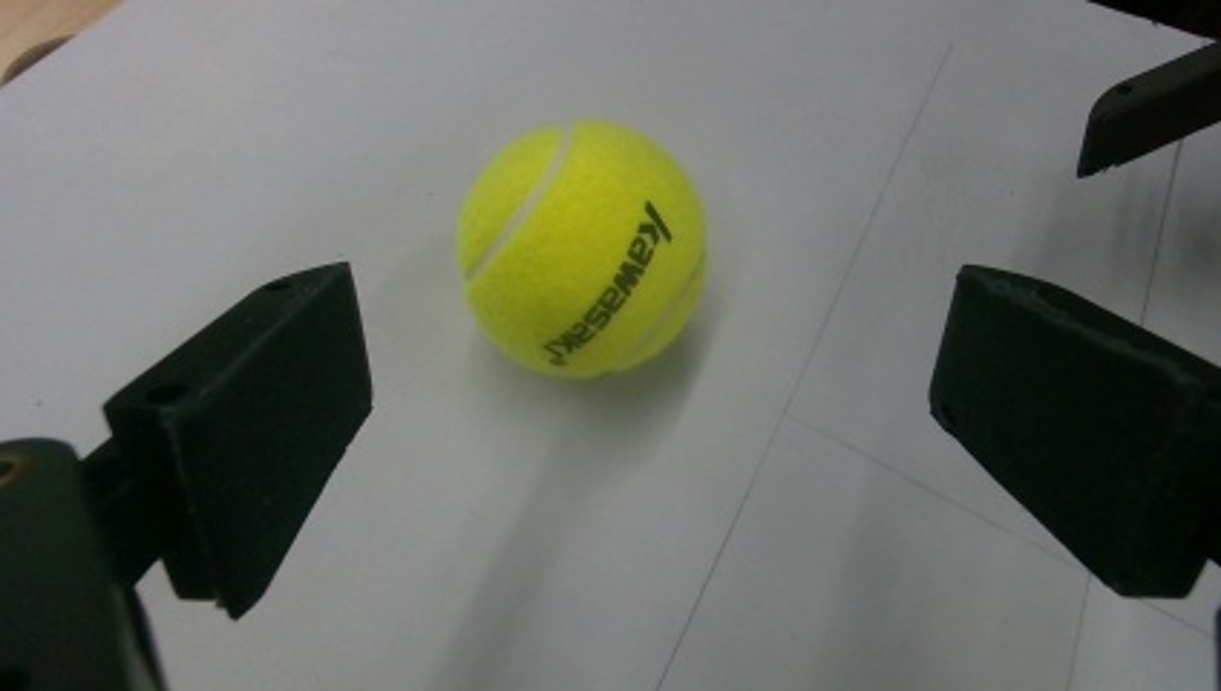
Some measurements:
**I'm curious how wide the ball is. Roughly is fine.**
6 centimeters.

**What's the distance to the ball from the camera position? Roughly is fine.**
14 centimeters.

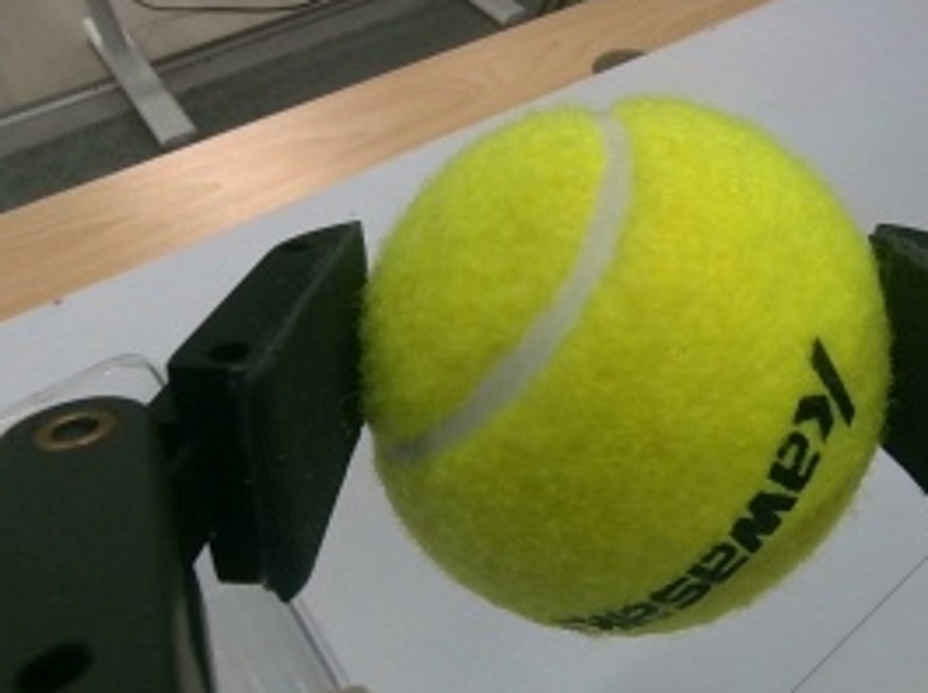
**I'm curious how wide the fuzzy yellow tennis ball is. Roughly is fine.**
6 centimeters.

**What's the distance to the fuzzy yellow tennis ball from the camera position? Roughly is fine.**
8 centimeters.

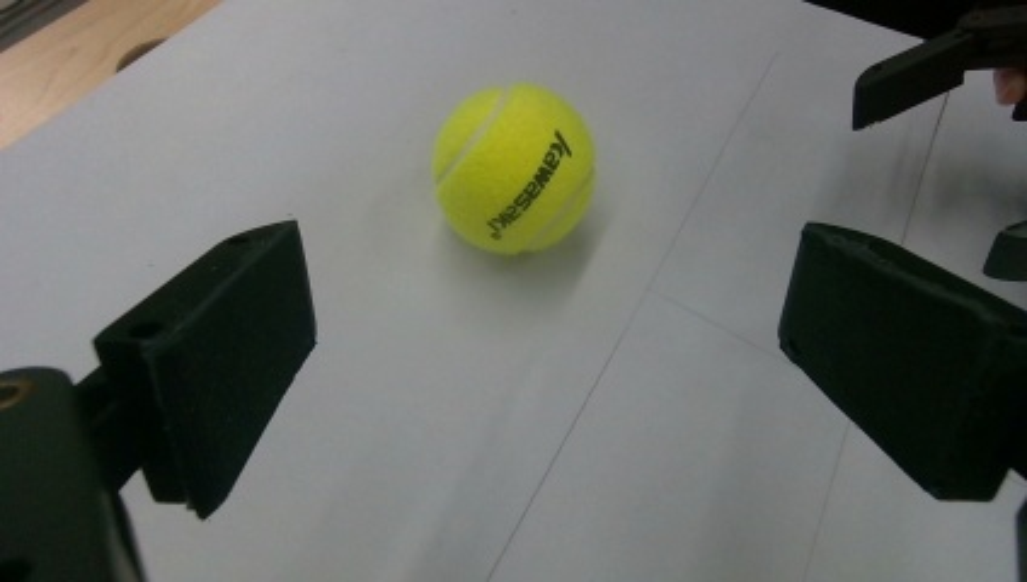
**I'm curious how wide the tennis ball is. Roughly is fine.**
6 centimeters.

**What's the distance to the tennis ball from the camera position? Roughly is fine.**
18 centimeters.

